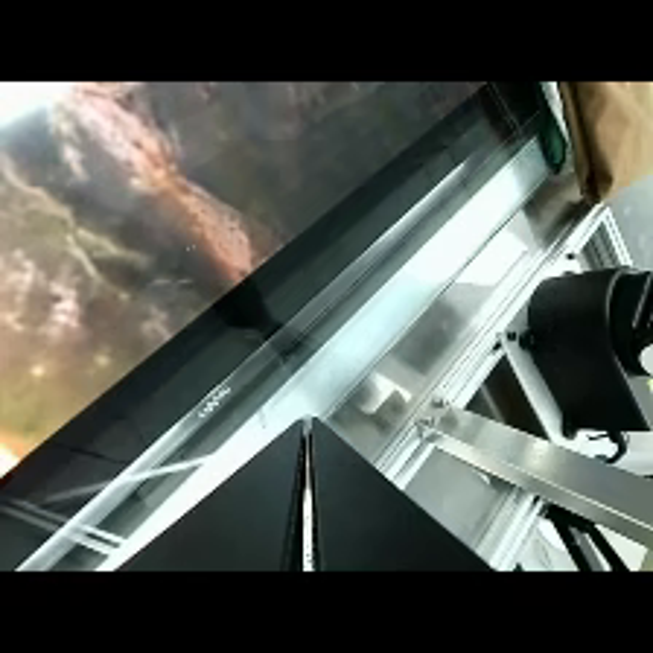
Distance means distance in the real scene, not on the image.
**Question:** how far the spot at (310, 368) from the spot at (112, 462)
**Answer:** Just about 144 millimetres.

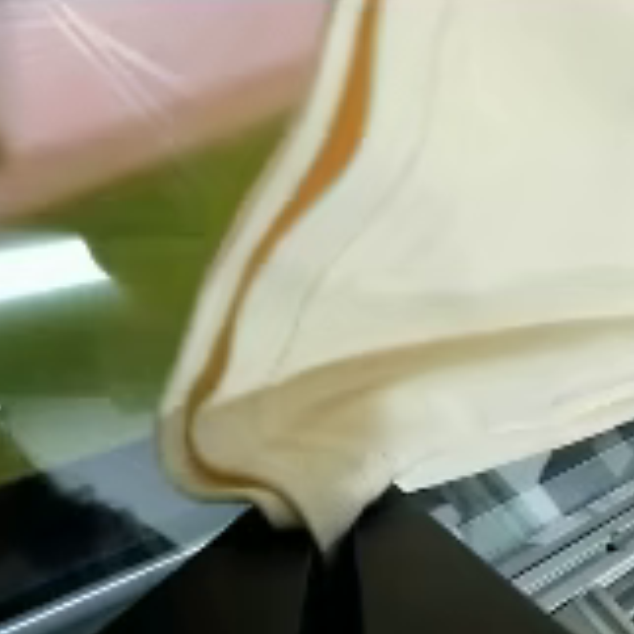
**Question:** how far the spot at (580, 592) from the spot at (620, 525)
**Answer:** Just about 46 millimetres.

